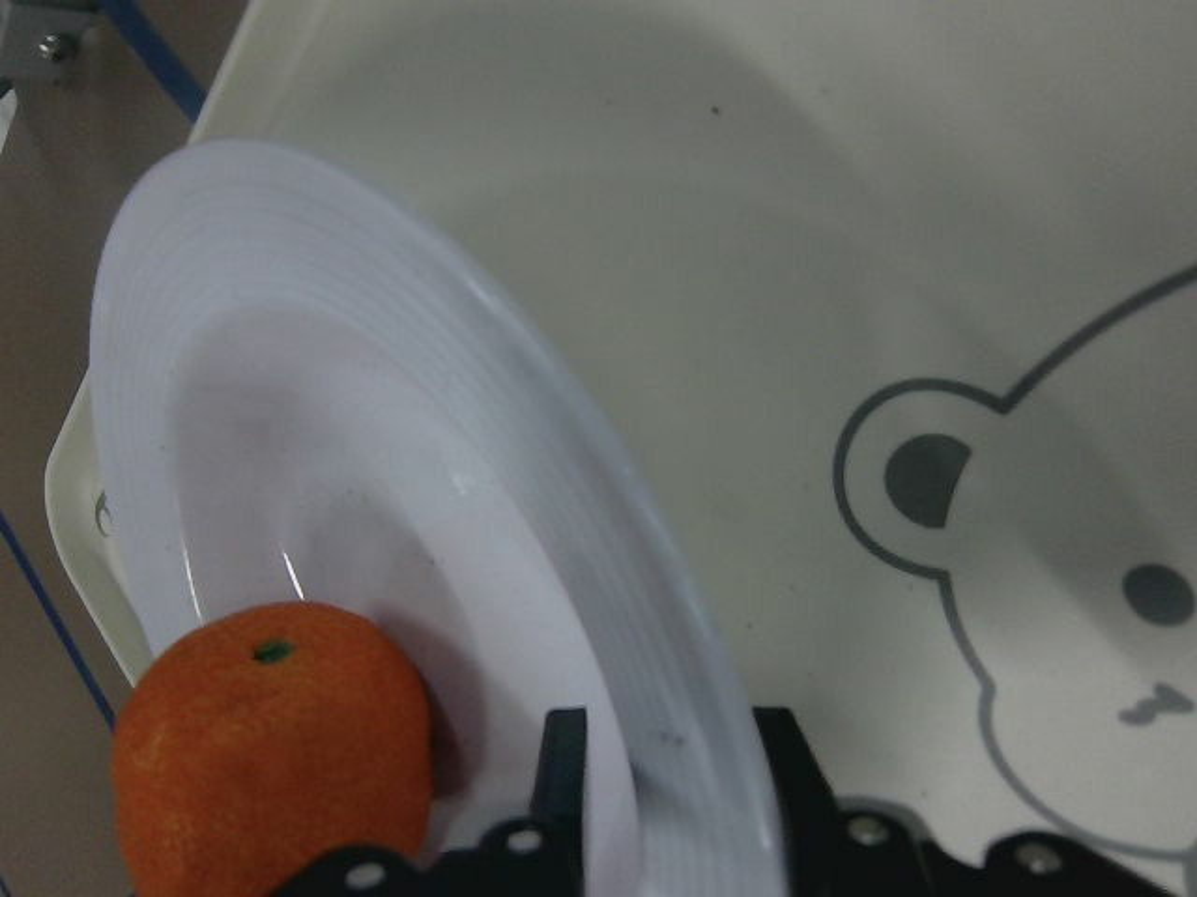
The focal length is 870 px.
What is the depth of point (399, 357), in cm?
14.0
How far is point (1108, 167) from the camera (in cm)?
12.9
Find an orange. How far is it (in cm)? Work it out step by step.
Location: (272, 746)
Opposite edges: (114, 754), (430, 744)
Span in pixels = sqrt((430 - 114)^2 + (754 - 744)^2) = 316 px
Physical span: about 6.9 cm
Distance from the camera = focal length * physical span / span in pixels = 870 * 6.9 / 316 = 19.0 cm
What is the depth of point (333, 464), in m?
0.217
